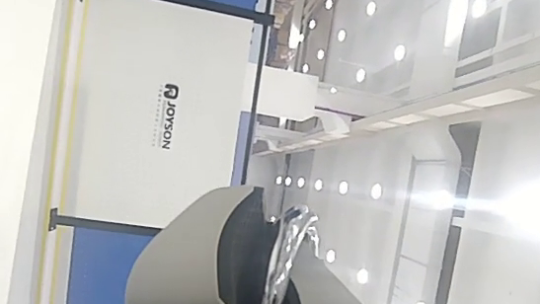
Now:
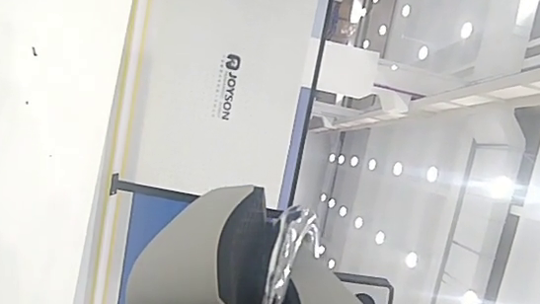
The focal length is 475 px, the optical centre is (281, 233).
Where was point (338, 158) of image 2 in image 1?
[285, 180]
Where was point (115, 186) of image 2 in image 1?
[54, 221]
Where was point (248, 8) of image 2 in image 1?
[184, 38]
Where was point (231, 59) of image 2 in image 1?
[169, 88]
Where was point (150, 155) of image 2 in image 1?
[90, 187]
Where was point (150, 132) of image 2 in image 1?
[90, 164]
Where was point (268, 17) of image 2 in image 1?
[204, 46]
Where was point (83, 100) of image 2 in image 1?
out of view
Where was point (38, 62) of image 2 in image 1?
out of view
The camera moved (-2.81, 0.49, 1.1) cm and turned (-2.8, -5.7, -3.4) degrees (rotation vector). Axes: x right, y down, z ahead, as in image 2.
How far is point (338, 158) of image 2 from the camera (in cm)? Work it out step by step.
Match in image 1: (285, 180)
Lens distortion: small
Corrected for the turn = (285, 180) rotated by (2.8, 5.7, 3.4) degrees = (337, 158)
Shift in x = 337 − 338 = -1 px, too small to triangulate
Estimated depth ≈ 919.9 cm
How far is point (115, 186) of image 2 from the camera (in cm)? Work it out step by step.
Match in image 1: (54, 221)
Lens distortion: small
Corrected for the turn = (54, 221) rotated by (2.8, 5.7, 3.4) degrees = (111, 187)
Shift in x = 111 − 115 = -4 px, too small to triangulate
Estimated depth ≈ 303.0 cm
